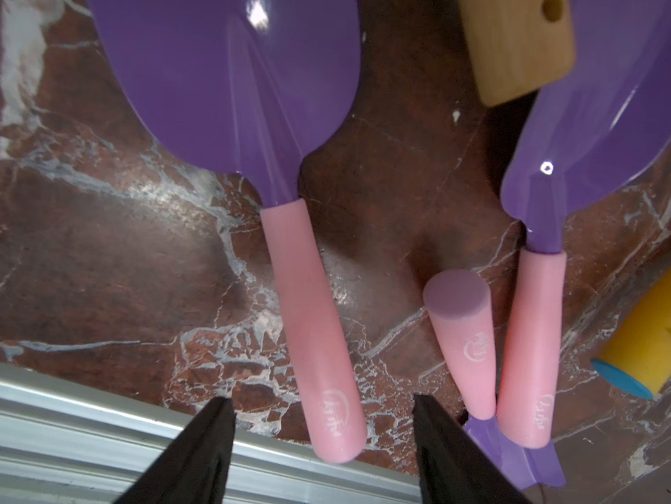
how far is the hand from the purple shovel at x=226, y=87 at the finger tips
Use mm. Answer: Distance from the fingertips to the purple shovel at x=226, y=87: 102 millimetres.
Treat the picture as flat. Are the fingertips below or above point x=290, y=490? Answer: In the picture, the fingertips are above point x=290, y=490.
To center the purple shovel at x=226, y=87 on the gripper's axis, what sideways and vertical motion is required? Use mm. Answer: The gripper should go 30 millimetres left and 91 millimetres up.
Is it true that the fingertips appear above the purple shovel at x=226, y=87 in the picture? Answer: No.
